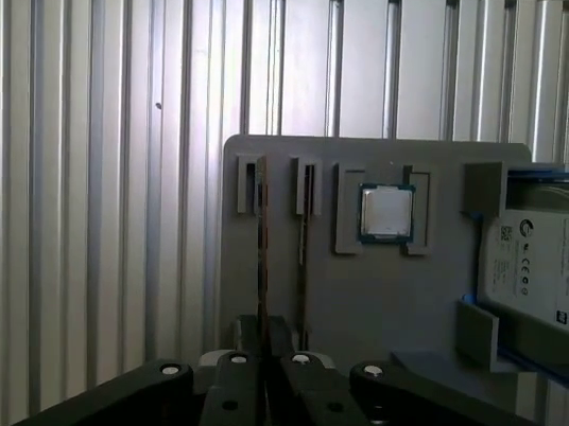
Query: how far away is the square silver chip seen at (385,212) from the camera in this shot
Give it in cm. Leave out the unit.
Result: 27
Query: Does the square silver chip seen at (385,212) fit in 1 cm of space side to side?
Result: no
